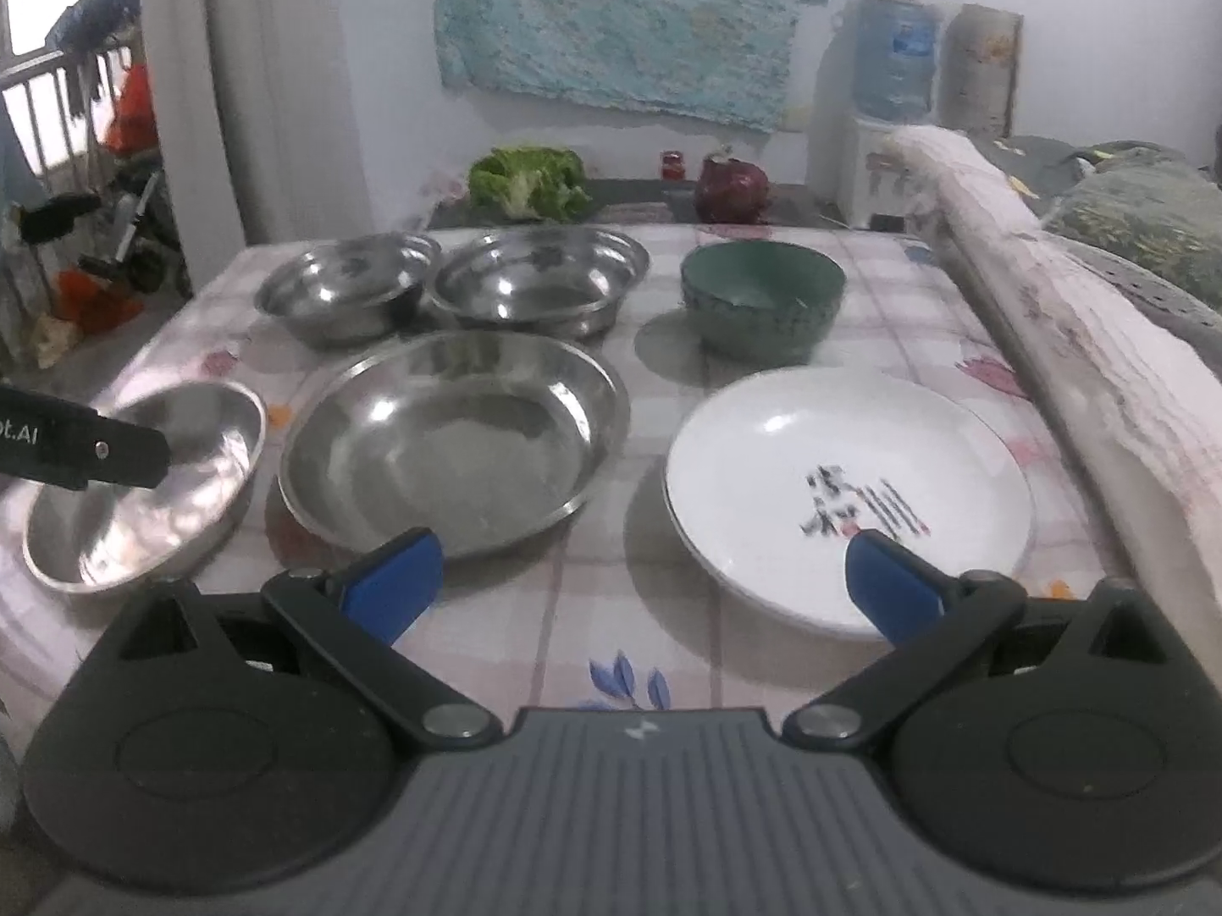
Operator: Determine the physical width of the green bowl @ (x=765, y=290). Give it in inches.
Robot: 4.0 inches.
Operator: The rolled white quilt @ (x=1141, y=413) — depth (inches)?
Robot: 11.6 inches.
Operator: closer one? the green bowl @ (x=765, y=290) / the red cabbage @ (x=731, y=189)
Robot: The green bowl.
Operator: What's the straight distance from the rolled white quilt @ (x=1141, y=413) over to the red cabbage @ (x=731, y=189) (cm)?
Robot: 54.8 centimetres.
